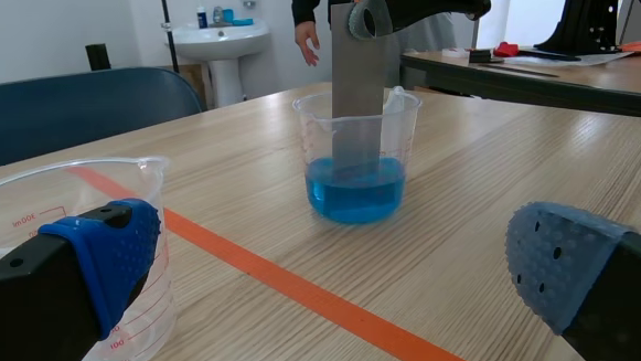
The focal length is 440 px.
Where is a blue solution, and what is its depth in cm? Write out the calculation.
Location: (355, 199)
Edge pixels: (307, 190), (403, 190)
Apparent size = 403 - 307 = 96 px
Physical size ≈ 7.4 cm
Distance = focal length · physical size / apparent size = 440 · 7.4 / 96 = 33.9 cm
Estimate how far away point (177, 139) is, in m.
0.569
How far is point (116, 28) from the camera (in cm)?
210.9
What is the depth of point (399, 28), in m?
0.279
